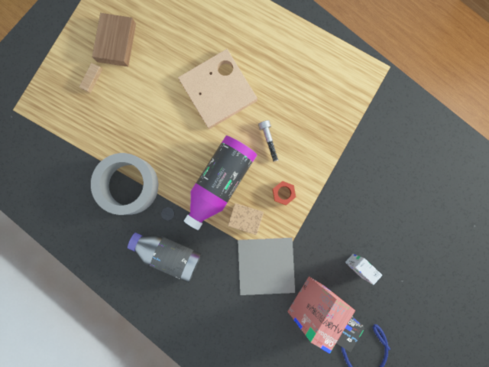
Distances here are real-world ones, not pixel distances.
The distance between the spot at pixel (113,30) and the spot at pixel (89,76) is 9.4 centimetres.
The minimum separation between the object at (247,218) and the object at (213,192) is 1.4 centimetres.
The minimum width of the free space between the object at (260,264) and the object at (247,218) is 1.4 centimetres.
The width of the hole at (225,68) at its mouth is 3.0 centimetres.
